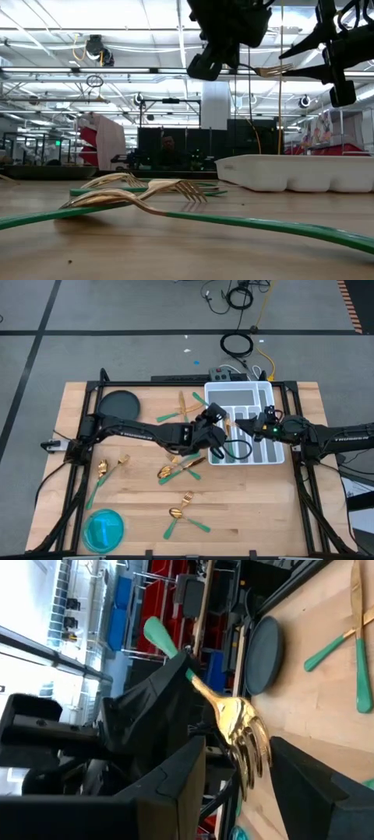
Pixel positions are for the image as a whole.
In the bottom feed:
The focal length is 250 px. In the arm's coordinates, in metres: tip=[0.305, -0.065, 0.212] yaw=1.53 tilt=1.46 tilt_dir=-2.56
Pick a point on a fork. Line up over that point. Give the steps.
Fork: at (238, 735)
Where the gripper would land: (250, 745)
Gap right in the picture ≈ 0.000 m
Gap up in the picture ≈ 0.004 m
Picture right, in the arm's axes = (cos(yaw), sin(yaw)) = (cos(1.53), sin(1.53)) = (0.041, 0.999)
Picture up, in the arm's axes = (-sin(yaw), cos(yaw)) = (-0.999, 0.041)
Move = gap right × picture right + gap up × picture up = 0.000 × (0.041, 0.999) + 0.004 × (-0.999, 0.041) = (-0.004, 0.000) m
Goal = tip + move = (0.305, -0.065) + (-0.004, 0.000) = (0.301, -0.065) m
Distance to move = √((-0.004)² + 0.000²) = 0.004 m
Lined up before moving (within 0.02 m)? 0.004 < 0.02, so yes
